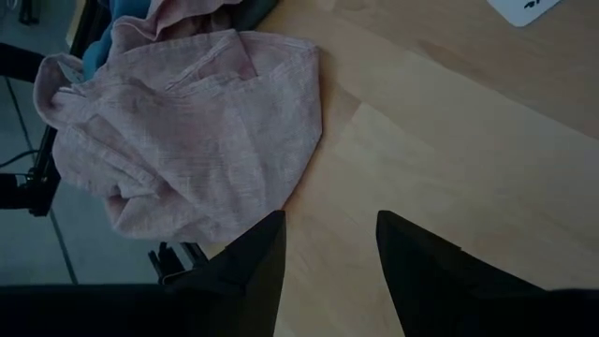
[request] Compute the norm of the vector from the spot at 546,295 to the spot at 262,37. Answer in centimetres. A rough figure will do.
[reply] 26 centimetres
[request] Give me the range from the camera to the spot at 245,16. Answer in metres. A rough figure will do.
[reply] 0.27 metres
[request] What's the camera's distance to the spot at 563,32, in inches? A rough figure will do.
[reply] 6 inches
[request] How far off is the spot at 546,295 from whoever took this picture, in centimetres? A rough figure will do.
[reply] 4 centimetres
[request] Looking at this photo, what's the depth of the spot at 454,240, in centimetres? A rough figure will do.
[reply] 18 centimetres
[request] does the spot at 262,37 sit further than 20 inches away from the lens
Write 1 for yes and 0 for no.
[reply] 0
